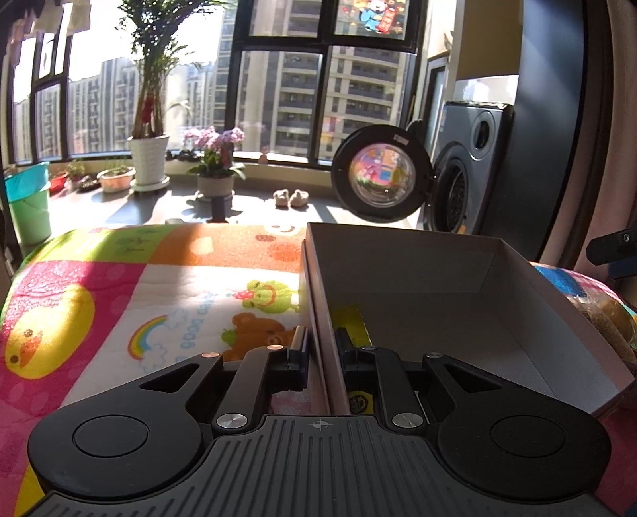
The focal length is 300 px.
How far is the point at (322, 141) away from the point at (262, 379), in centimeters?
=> 229.8 centimeters
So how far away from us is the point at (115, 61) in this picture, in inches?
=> 69.1 inches
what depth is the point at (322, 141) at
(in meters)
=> 2.163 meters
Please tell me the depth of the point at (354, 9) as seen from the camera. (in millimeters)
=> 1577 millimeters
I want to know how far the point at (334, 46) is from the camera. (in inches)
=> 68.7 inches
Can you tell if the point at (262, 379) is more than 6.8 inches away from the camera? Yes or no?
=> No
